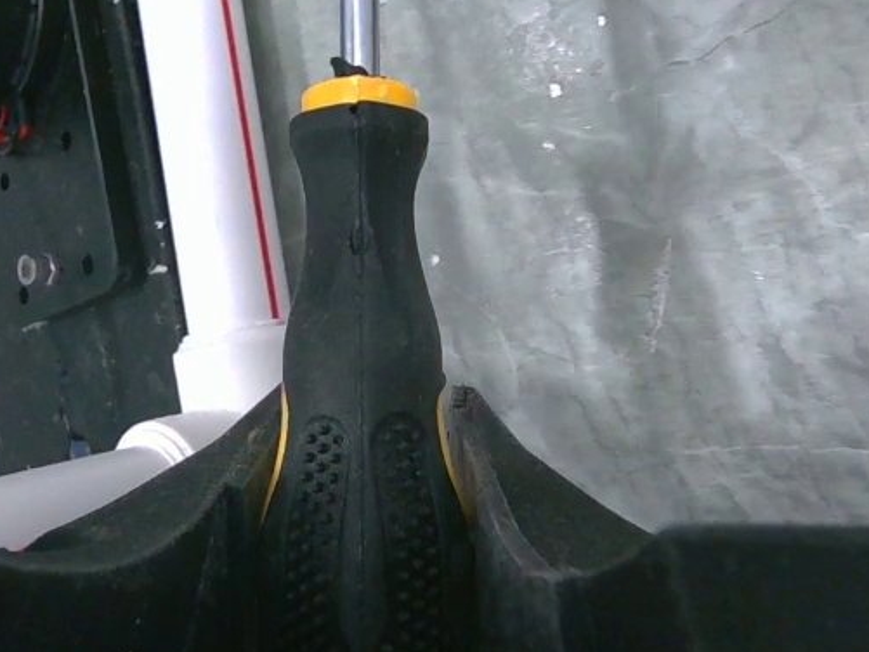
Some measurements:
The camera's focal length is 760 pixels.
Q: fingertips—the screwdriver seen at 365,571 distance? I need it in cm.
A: My estimate: 6.4 centimeters.
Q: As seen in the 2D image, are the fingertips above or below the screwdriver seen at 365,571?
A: In the 2D image, the fingertips are above the screwdriver seen at 365,571.
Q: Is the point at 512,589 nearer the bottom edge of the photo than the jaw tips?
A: Yes.
